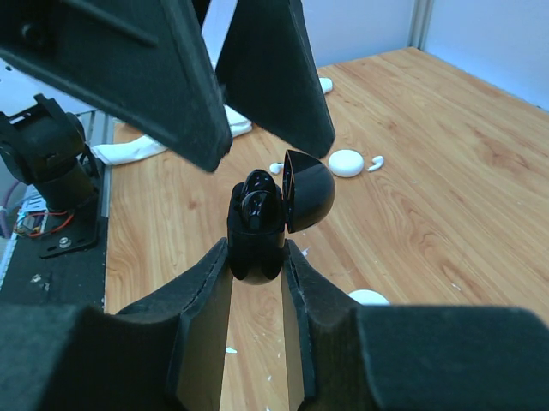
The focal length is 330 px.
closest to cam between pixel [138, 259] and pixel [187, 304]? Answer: Pixel [187, 304]
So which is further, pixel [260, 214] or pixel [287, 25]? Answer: Pixel [287, 25]
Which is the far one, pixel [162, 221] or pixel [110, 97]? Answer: Pixel [162, 221]
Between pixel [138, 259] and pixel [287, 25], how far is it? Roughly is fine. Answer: 34 cm
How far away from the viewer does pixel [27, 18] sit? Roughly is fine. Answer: 10 cm
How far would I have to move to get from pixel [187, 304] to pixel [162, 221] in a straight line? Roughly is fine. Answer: 39 cm
